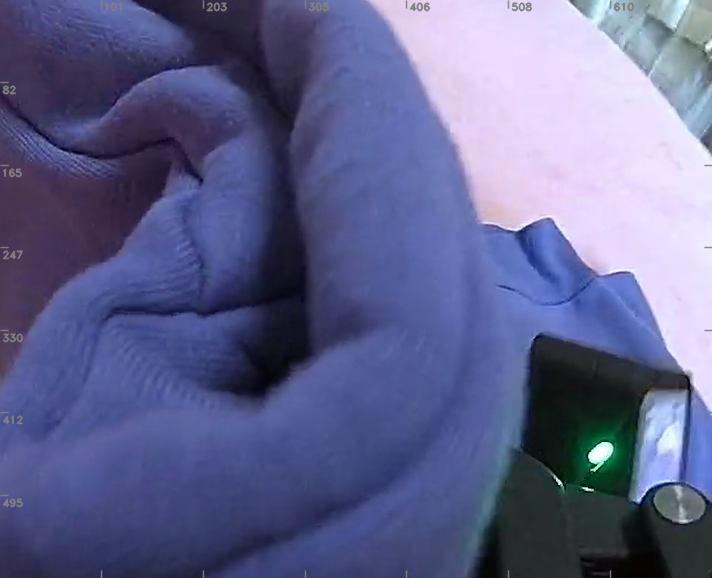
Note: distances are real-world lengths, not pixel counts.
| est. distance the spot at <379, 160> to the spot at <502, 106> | 506 mm |
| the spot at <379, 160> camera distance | 73 mm |
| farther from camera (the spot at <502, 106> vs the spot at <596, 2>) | the spot at <596, 2> |
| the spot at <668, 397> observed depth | 148 mm |
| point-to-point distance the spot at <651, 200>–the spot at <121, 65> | 523 mm |
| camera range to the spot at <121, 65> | 99 mm |
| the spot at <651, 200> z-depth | 535 mm |
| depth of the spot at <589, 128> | 580 mm |
